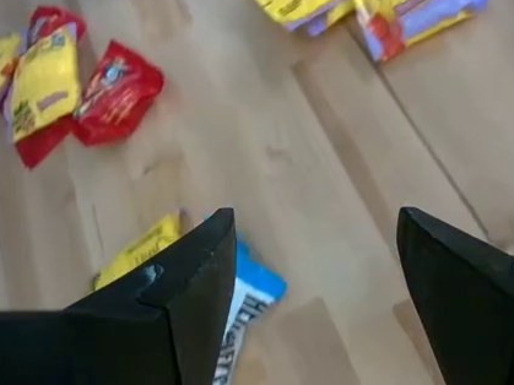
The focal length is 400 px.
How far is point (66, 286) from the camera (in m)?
0.265
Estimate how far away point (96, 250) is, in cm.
26.6
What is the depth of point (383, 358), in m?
0.194
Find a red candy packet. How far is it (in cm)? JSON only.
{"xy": [126, 82], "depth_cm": 28.2}
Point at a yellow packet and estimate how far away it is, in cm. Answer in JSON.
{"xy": [44, 92], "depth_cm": 28.5}
